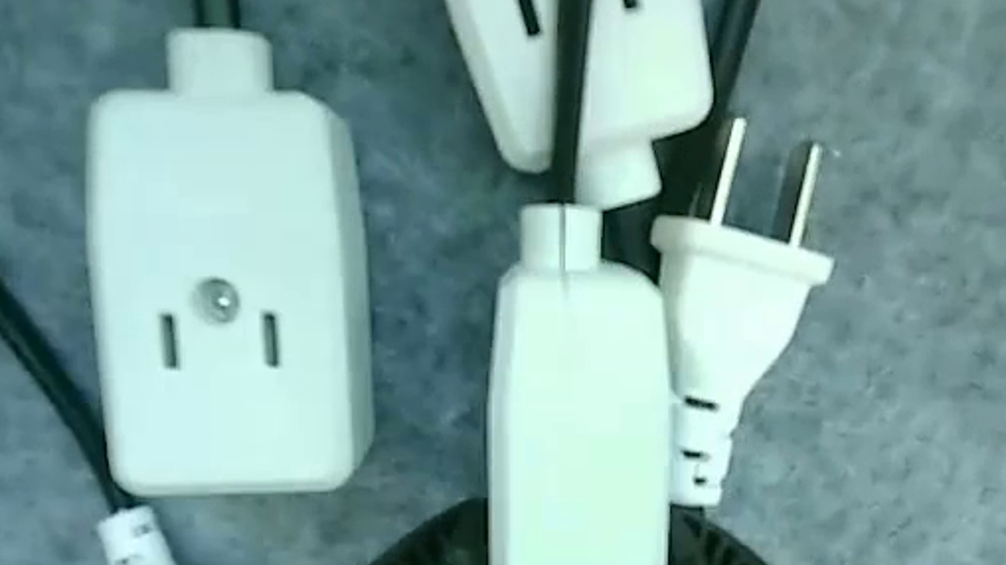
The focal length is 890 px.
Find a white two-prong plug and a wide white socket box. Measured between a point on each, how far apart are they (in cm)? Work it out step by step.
White two-prong plug: pixel (738, 305), depth ≈ 12.3 cm
Wide white socket box: pixel (226, 324), depth ≈ 11.5 cm
Gap across the image ≈ 6.7 cm
Depth gap = 12.3 - 11.5 = 0.8 cm
Straight-line distance = √(gap across the image² + depth gap²) = √(6.7² + 0.8²) = 6.7 cm
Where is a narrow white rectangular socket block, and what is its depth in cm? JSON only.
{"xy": [574, 431], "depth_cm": 11.5}
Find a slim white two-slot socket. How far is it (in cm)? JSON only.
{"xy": [649, 16], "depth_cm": 11.3}
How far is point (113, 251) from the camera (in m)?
0.112
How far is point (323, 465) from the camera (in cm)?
11.8
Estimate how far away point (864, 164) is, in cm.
13.4
